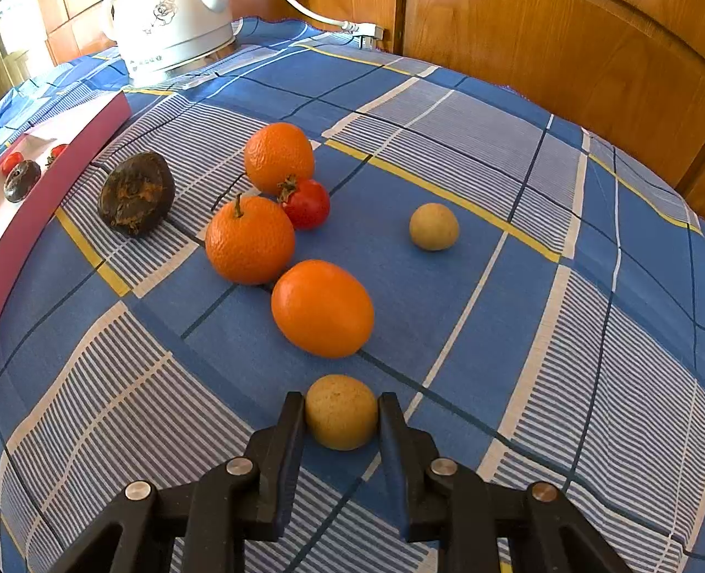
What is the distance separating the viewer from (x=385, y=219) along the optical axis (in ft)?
0.579

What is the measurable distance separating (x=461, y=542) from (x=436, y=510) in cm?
1.5

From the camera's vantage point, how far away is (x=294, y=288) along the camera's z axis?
120 mm

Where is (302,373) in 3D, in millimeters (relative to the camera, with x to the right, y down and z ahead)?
(-20, 34, 129)

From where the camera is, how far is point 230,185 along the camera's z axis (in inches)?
7.34

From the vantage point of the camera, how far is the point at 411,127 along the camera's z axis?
0.227m

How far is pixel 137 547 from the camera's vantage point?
0.138 feet

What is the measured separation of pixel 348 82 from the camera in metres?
0.269

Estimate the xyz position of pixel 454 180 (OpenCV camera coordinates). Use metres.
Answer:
(0.064, -0.067, 0.198)

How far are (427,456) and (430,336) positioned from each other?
0.064 metres

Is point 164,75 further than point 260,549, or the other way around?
point 164,75

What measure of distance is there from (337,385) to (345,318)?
0.076 ft

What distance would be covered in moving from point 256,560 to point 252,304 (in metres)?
0.106

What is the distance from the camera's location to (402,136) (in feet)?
0.717

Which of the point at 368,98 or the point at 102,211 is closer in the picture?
the point at 102,211

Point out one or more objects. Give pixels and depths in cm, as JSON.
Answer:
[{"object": "red fruit", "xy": [307, 203], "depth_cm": 15.6}, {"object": "dark brown fruit", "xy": [136, 201], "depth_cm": 15.1}, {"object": "blue checked cloth", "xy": [595, 314], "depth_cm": 15.0}, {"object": "small tan fruit", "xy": [341, 413], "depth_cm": 10.6}]

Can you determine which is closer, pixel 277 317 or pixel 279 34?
pixel 277 317

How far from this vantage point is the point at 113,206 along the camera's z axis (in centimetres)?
14.8
